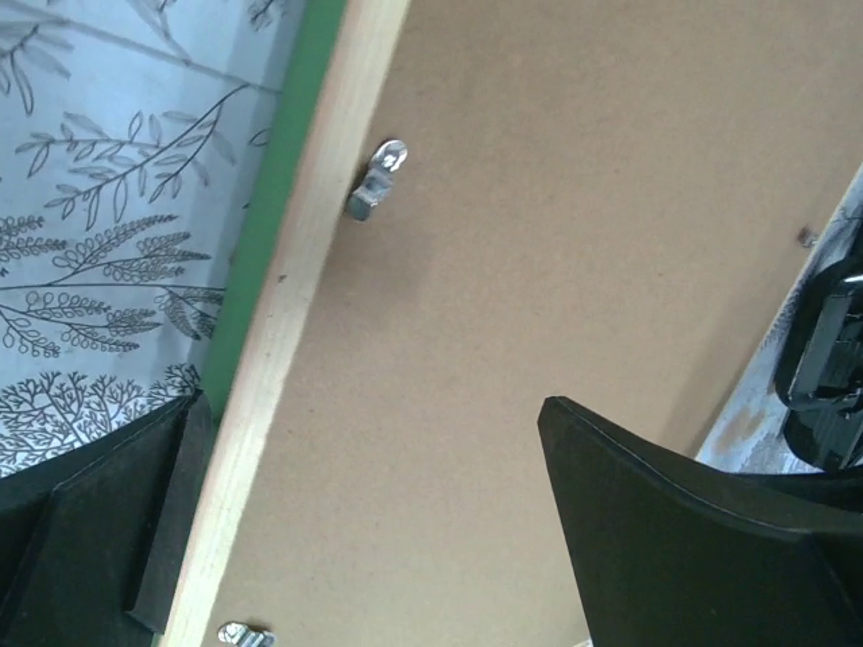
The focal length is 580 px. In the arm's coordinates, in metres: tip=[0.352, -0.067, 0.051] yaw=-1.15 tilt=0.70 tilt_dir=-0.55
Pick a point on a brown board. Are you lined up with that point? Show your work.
Brown board: pixel (635, 135)
Spot straight below the gripper: (318, 353)
Gap right in the image ≈ 0.132 m
Gap up in the image ≈ 0.050 m
Image right, in the arm's axes = (cos(yaw), sin(yaw)) = (cos(-1.15), sin(-1.15)) = (0.408, -0.913)
Image up, in the arm's axes = (-sin(yaw), cos(yaw)) = (0.913, 0.408)
Move = gap right · image right + gap up · image up = 0.132 · (0.408, -0.913) + 0.050 · (0.913, 0.408) = (0.100, -0.100) m
New position = tip + move = (0.352, -0.067) + (0.100, -0.100) = (0.452, -0.167) m
Length of the move = √(0.100² + (-0.100)²) = 0.141 m
Lined up (within 0.02 m)? 0.141 ≥ 0.02, so no
